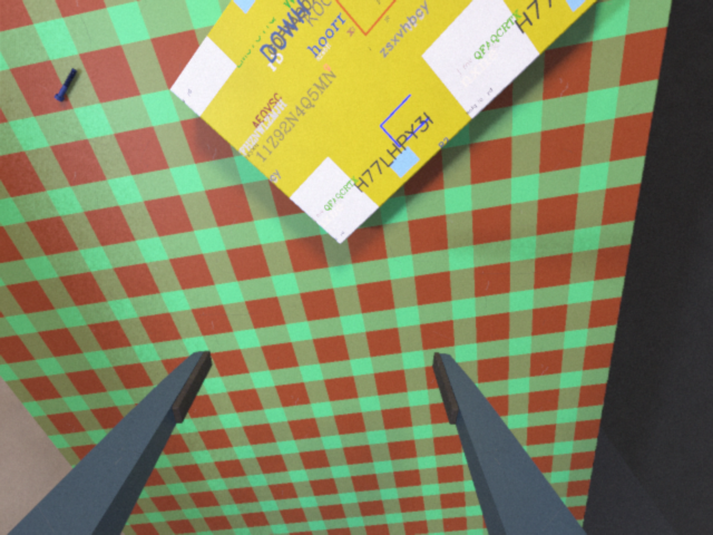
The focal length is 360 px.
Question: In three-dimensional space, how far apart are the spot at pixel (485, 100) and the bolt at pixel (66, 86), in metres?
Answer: 0.253 m

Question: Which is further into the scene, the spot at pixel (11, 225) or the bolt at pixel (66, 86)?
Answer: the spot at pixel (11, 225)

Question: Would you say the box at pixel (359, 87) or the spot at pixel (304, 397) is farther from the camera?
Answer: the spot at pixel (304, 397)

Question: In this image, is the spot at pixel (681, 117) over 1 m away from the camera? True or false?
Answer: false

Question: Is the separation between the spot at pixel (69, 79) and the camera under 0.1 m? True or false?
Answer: false

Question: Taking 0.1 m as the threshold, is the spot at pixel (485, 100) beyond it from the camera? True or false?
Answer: true

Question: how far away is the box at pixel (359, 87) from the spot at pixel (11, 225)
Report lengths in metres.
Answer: 0.275 m

